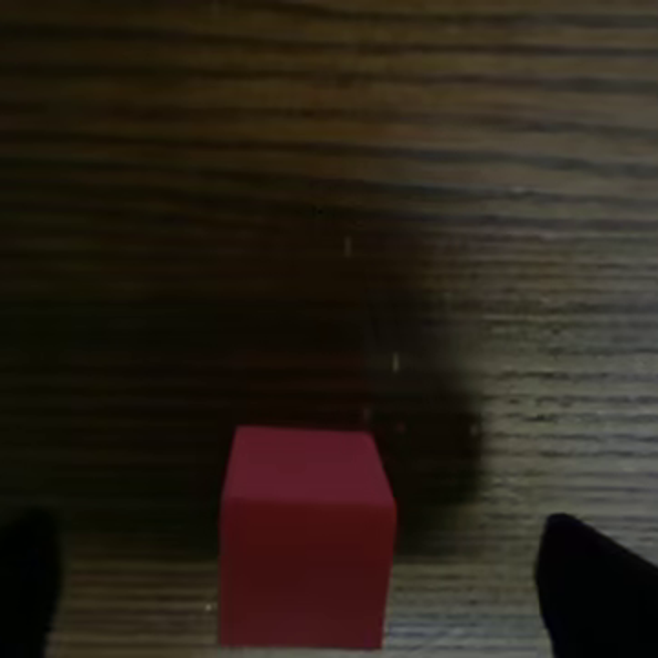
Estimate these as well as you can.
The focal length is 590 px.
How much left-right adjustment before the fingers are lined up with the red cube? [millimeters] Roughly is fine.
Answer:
Right by 2 mm.
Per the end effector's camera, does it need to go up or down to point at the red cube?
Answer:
Up.
